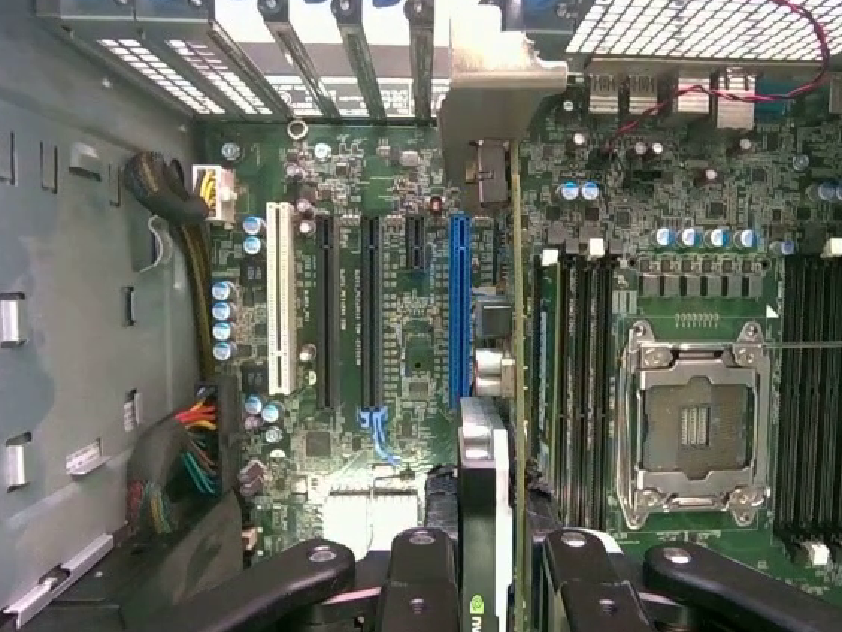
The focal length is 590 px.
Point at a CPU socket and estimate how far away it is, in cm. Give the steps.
Position in the image: (696, 402)
Edge pixels: (692, 511), (694, 342)
Size in pixels = √((694 - 692)² + (511 - 342)²) = 169 px
Physical size ≈ 8.3 cm
Depth = focal length · physical size / size in pixels = 590 · 8.3 / 169 = 29.0 cm
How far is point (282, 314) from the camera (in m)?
0.264
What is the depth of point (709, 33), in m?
0.215
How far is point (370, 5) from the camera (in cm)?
16.2
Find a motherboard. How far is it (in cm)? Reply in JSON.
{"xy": [687, 265], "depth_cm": 28.1}
